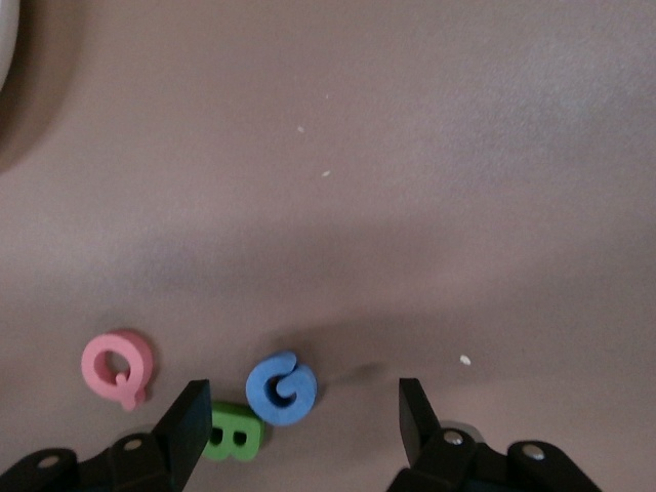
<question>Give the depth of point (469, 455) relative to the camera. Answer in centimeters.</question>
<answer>10.1 cm</answer>
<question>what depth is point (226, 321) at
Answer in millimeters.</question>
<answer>185 mm</answer>
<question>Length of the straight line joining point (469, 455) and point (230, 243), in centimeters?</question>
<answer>12.6 cm</answer>
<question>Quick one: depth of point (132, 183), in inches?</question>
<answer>7.2 in</answer>
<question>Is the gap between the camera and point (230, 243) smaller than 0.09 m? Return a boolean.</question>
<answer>false</answer>
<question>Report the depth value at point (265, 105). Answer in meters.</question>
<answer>0.170 m</answer>
